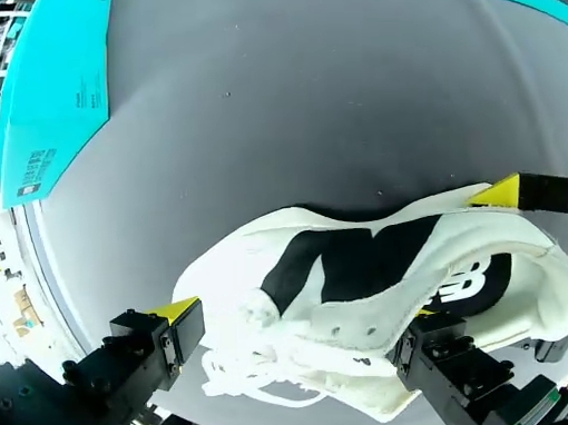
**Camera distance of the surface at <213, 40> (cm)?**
15.7 centimeters

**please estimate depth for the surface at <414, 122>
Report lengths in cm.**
13.5 centimeters

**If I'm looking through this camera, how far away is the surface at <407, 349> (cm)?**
6.6 centimeters

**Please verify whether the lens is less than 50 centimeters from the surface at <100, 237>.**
yes

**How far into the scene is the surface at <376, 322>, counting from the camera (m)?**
0.078 meters

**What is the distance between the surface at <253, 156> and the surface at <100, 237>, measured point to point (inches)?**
10.9 inches

